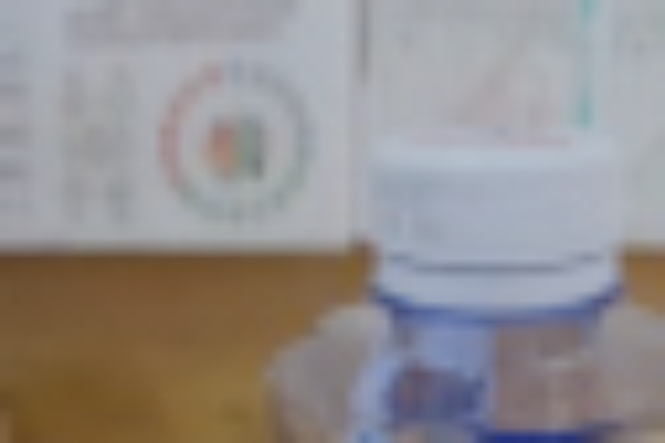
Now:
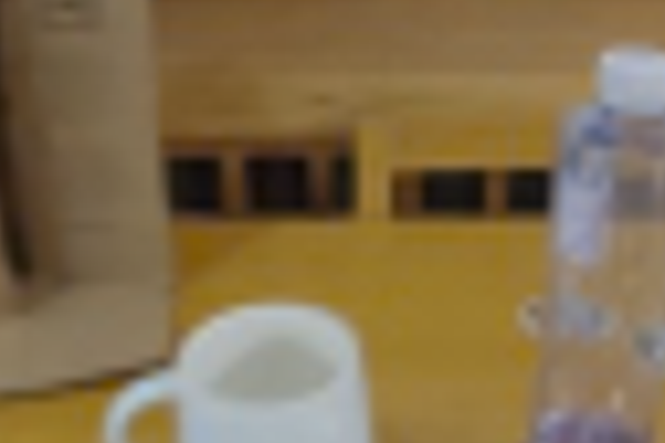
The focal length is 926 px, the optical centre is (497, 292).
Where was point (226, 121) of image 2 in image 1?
[120, 434]
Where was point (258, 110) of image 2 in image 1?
[158, 423]
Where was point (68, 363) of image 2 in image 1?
out of view
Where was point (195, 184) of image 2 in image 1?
out of view
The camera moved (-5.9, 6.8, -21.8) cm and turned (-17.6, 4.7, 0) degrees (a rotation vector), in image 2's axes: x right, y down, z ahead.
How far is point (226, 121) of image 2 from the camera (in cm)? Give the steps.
Same point in image 1: (120, 434)
Lens distortion: too large to triangulate
Depth by eye ~ 74.2 cm
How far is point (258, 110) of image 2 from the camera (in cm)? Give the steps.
Same point in image 1: (158, 423)
Lens distortion: too large to triangulate
Depth by eye ~ 74.2 cm
